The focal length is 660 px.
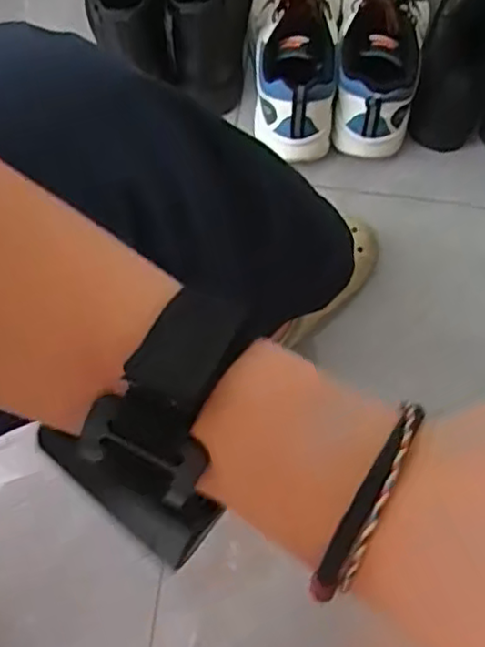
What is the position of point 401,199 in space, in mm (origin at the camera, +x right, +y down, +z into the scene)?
(199, -152, 837)

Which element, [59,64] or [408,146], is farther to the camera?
[408,146]

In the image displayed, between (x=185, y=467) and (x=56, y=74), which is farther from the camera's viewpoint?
(x=56, y=74)

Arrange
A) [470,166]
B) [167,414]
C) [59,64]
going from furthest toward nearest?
[470,166] > [59,64] > [167,414]

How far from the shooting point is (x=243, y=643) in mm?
649

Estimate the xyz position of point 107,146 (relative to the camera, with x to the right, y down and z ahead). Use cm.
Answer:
(-6.2, -8.1, 31.5)

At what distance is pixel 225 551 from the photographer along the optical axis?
0.68 metres

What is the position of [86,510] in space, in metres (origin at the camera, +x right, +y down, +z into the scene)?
(-0.165, 0.199, 0.687)

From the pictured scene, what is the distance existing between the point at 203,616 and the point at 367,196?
0.54 m

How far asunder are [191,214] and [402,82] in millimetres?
488

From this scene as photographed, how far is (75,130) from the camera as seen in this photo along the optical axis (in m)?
0.30

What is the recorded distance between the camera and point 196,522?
0.22m

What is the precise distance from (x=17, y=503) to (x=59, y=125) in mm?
515

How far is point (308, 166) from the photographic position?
0.82m

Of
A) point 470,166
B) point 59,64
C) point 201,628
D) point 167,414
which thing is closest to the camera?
point 167,414

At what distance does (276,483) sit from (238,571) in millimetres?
540

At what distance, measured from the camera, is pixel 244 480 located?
0.583 feet

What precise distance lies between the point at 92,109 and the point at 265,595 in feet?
1.74

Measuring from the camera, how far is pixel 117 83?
0.925ft

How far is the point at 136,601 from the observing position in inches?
26.05

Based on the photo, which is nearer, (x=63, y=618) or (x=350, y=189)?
(x=63, y=618)

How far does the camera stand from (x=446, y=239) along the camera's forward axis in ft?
2.70

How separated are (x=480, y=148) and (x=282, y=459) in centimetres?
76.5
